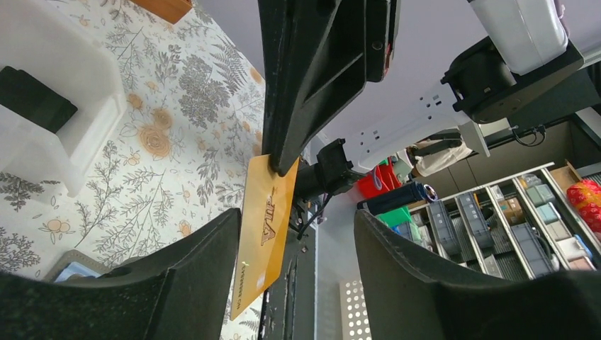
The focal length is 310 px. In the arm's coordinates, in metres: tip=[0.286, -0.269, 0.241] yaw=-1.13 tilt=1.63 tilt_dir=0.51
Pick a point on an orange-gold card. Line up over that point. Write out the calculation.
Orange-gold card: pixel (270, 188)
Where the gripper would land: (264, 227)
Error right in the image: about -0.011 m
Error up in the image: about 0.013 m
Image right, in the arm's axes = (cos(yaw), sin(yaw)) = (cos(-1.13), sin(-1.13)) = (0.427, -0.904)
Image up, in the arm's axes = (-sin(yaw), cos(yaw)) = (0.904, 0.427)
Move = error right * image right + error up * image up = -0.011 * (0.427, -0.904) + 0.013 * (0.904, 0.427) = (0.007, 0.015) m
Target = tip + move = (0.286, -0.269) + (0.007, 0.015) = (0.293, -0.254) m
Distance to move = sqrt(0.007^2 + 0.015^2) = 0.017 m
Lined up to begin with (within 0.02 m)? 0.017 < 0.02, so yes
